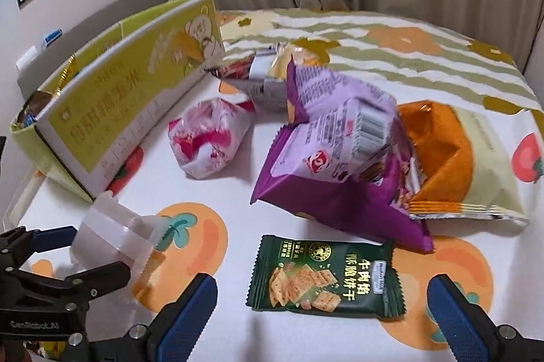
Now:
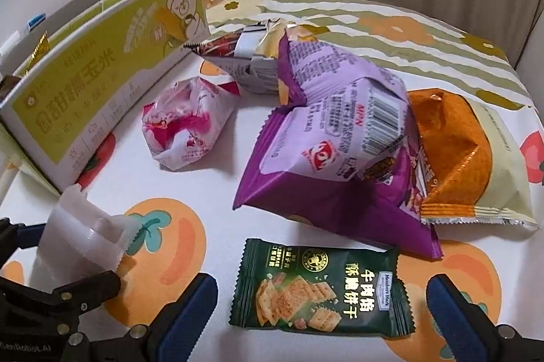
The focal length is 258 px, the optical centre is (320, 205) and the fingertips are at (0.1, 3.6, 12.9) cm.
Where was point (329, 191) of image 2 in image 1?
[327, 191]
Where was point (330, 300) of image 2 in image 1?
[332, 285]
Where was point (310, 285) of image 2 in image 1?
[315, 272]
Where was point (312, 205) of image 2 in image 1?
[315, 204]
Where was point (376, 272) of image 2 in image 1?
[371, 261]
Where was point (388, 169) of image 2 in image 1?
[378, 172]
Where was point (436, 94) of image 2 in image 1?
[427, 105]
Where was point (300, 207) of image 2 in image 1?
[303, 204]
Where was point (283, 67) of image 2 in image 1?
[290, 89]
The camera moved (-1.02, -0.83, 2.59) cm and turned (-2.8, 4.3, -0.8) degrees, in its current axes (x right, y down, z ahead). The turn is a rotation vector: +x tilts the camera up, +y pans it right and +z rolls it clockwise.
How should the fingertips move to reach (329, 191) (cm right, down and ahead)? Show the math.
In image 1: (327, 191)
Lens distortion: small
With the camera's turn undone = (327, 191) rotated by (2.8, -4.3, 0.8) degrees = (308, 178)
Disparity in x = 308 - 329 = -21 px
Pixels from centre = 308 - 320 = -12 px
Depth = (focal length × move right - pixels from centre × move ahead) / disparity = (258 × (-1.02) - (-12) × 2.59) / (-21) = (-263.16 - (-31.08)) / (-21) = -232.08 / (-21) = 11.1 cm
Right of the camera = (x - centre x) × depth / focal length = (329 - 320) × 11.1 / 258 = 0.4 cm
Down from the camera = (y - centre y) × depth / focal length = (191 - 205) × 11.1 / 258 = -0.6 cm
Offset = (right, down, depth) - fingertips = (0.4, -0.6, 11.1) - (0.1, 3.6, 12.9) = (0.3, -4.2, -1.8) cm
Between the fingers? no
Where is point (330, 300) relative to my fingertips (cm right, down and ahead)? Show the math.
In image 1: (332, 285)
Lens distortion: small
With the camera's turn undone = (332, 285) rotated by (2.8, -4.3, 0.8) degrees = (312, 271)
Disparity in y = 271 - 300 = -29 px
Pixels from centre = 271 - 205 = 66 px
Depth = (focal length × move down - pixels from centre × move ahead) / disparity = (258 × (-0.83) - 66 × 2.59) / (-29) = (-214.14 - 170.94) / (-29) = -385.08 / (-29) = 13.3 cm
Right of the camera ≈ 0.6 cm
Down from the camera ≈ 5.1 cm
Offset = (right, down, depth) - fingertips = (0.6, 5.1, 13.3) - (0.1, 3.6, 12.9) = (0.5, 1.5, 0.4) cm
Between the fingers? maybe
